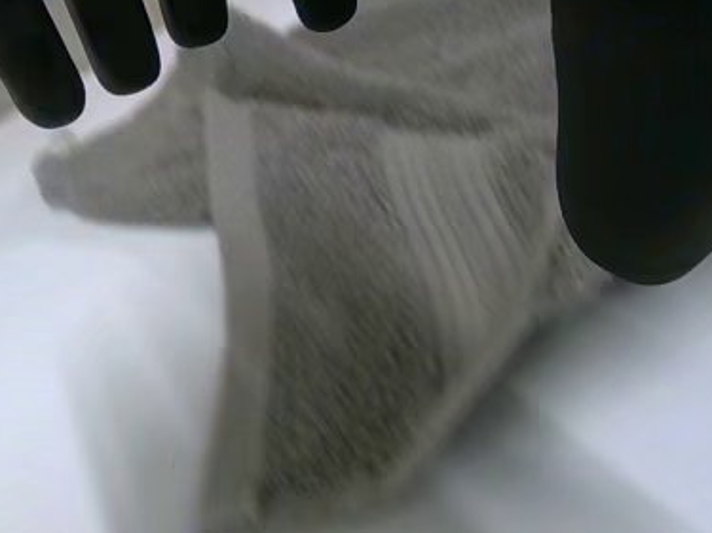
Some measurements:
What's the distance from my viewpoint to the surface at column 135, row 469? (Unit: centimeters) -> Roughly 30.4cm.
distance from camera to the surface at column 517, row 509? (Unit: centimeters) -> Roughly 26.0cm.
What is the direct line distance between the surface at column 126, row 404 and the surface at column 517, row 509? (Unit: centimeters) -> Roughly 17.1cm.
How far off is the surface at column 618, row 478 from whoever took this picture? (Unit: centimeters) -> Roughly 25.7cm.
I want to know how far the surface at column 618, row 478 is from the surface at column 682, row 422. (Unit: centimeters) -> Roughly 3.2cm.
